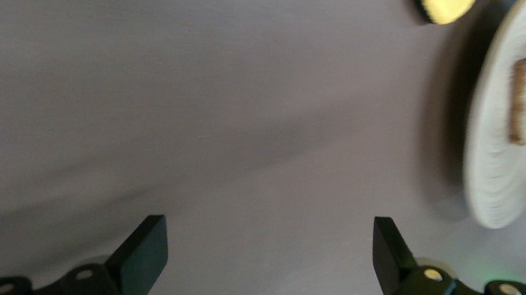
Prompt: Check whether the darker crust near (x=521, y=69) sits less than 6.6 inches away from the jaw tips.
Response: No.

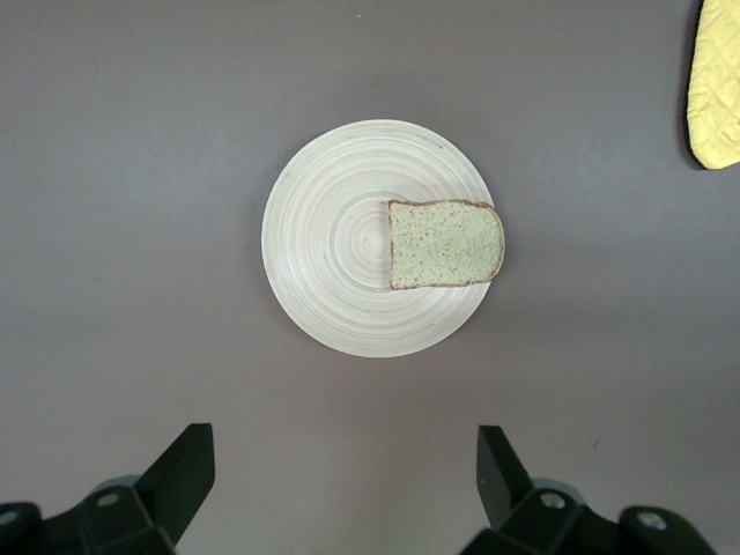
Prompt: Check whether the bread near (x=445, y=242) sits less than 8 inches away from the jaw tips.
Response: No.

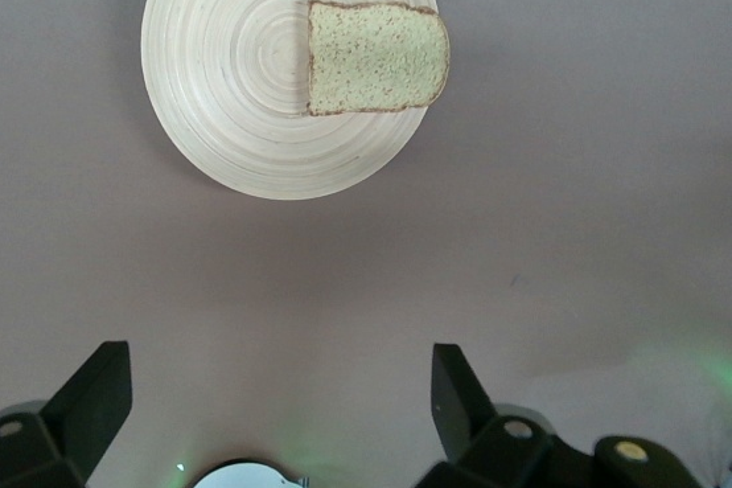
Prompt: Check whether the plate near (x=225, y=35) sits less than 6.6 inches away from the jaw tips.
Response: No.

